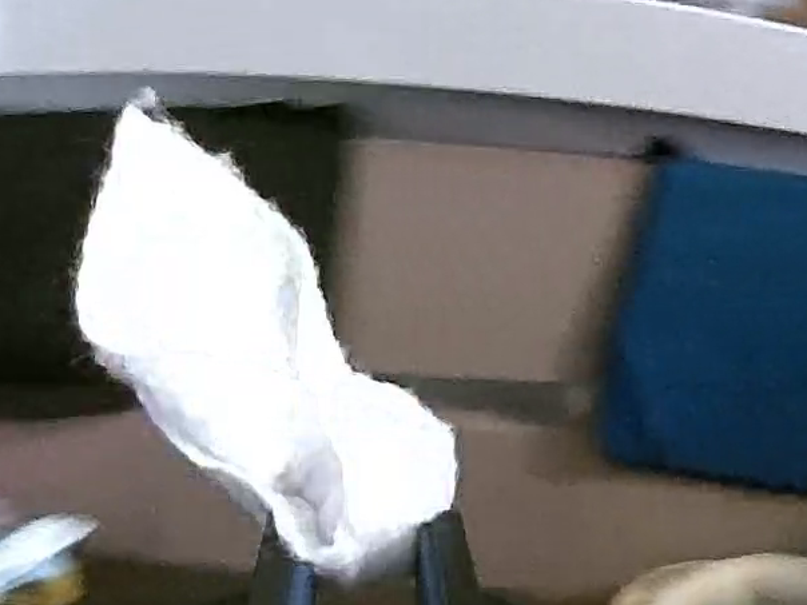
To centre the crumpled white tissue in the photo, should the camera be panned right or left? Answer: left
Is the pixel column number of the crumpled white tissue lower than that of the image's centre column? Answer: yes
